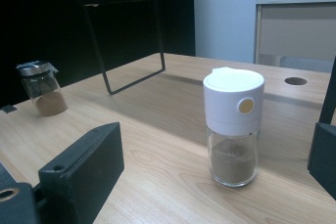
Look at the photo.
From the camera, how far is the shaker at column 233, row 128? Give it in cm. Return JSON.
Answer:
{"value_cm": 22.3}
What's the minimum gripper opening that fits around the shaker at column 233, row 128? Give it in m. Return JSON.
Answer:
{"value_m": 0.057}
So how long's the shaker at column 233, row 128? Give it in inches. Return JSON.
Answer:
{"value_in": 5.7}
